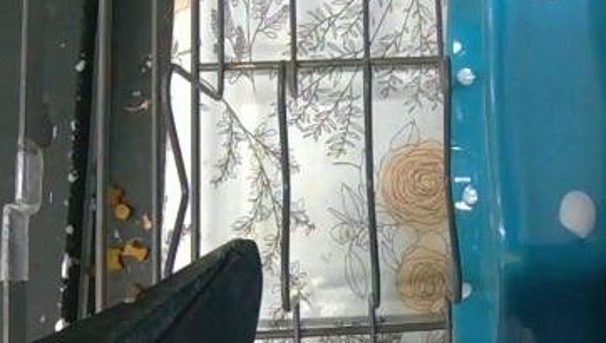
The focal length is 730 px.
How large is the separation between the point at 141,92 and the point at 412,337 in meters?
0.161

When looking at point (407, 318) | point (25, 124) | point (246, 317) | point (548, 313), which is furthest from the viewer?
point (25, 124)

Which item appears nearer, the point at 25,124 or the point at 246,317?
the point at 246,317

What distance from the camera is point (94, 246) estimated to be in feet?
1.125

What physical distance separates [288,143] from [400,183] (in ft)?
0.171

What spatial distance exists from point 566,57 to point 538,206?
0.027 metres

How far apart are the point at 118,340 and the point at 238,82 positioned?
24.3 centimetres

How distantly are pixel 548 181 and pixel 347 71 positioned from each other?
8.39 inches

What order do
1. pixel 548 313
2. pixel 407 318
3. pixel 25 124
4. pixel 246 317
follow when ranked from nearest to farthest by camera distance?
pixel 548 313, pixel 246 317, pixel 407 318, pixel 25 124

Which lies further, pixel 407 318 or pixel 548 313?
pixel 407 318

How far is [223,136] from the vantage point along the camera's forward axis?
32.9 cm

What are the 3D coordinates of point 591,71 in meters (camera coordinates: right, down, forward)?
(0.051, -0.018, 0.121)

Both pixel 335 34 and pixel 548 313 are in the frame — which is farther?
pixel 335 34

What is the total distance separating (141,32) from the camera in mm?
341

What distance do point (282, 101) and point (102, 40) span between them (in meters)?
0.091

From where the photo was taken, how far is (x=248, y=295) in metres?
0.144

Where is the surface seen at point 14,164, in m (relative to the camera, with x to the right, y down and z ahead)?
(-0.122, -0.003, 0.340)

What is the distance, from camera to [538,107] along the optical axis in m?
0.118

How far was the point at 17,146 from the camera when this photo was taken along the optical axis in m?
0.336

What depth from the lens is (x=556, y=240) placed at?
116 millimetres

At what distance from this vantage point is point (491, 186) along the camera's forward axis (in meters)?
0.118

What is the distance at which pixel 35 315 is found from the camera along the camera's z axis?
1.089 feet

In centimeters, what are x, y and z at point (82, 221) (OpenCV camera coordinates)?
(-9.4, 2.2, 33.9)
